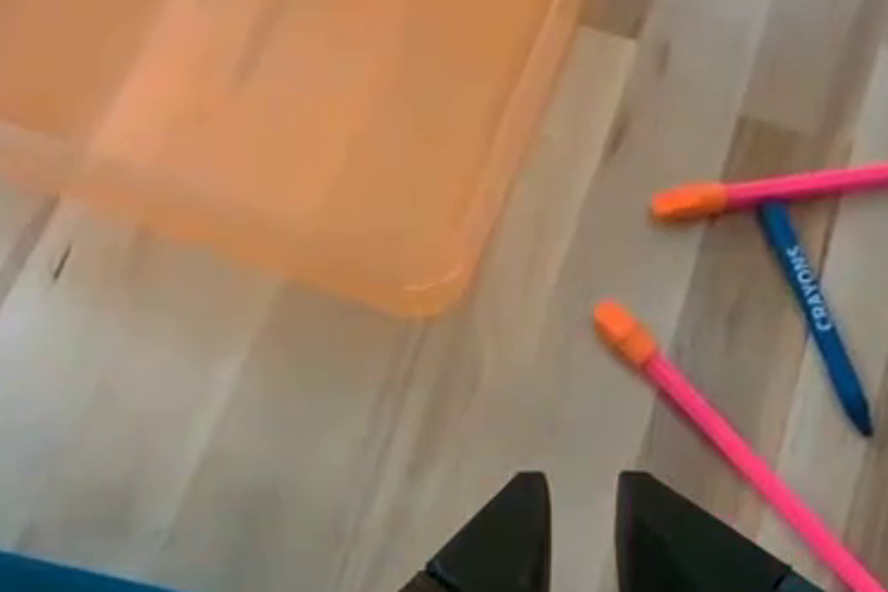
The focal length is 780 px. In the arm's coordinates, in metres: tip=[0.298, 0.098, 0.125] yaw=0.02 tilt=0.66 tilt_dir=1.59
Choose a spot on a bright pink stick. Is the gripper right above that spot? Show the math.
Bright pink stick: pixel (664, 373)
Where the gripper would land: (560, 574)
Offset right in the image ≈ 0.034 m
Offset up in the image ≈ 0.063 m
Image right, in the arm's axes = (cos(yaw), sin(yaw)) = (cos(0.02), sin(0.02)) = (1.000, 0.020)
Image up, in the arm's axes = (-sin(yaw), cos(yaw)) = (-0.020, 1.000)
Move = offset right × image right + offset up × image up = 0.034 × (1.000, 0.020) + 0.063 × (-0.020, 1.000) = (0.033, 0.064) m
Goal = tip + move = (0.298, 0.098) + (0.033, 0.064) = (0.331, 0.162) m
Distance to move = √(0.033² + 0.064²) = 0.072 m
Lined up (within 0.02 m)? 0.072 ≥ 0.02, so no
